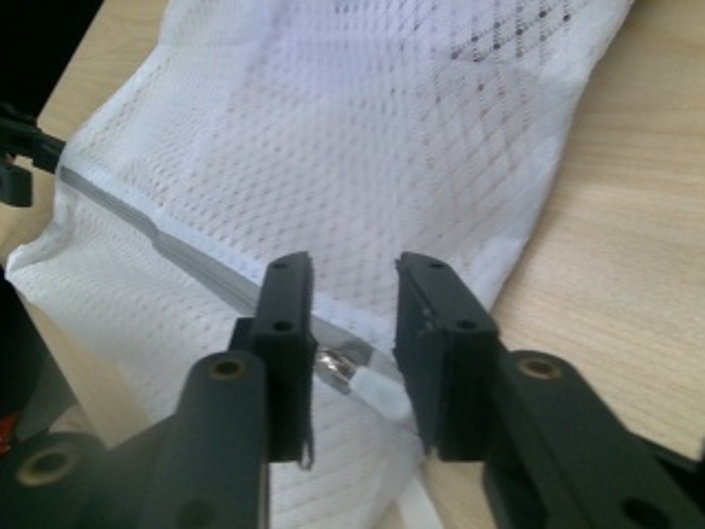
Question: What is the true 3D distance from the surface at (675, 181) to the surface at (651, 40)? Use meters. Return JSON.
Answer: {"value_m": 0.049}

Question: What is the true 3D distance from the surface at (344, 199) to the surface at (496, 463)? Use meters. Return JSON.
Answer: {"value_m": 0.138}

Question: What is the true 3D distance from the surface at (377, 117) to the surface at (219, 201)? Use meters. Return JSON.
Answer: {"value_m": 0.093}

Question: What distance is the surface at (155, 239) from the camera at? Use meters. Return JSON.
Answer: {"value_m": 0.260}

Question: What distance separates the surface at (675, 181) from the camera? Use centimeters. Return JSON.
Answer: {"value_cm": 13.9}

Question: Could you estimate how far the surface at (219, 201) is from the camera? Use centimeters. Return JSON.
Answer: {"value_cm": 23.6}

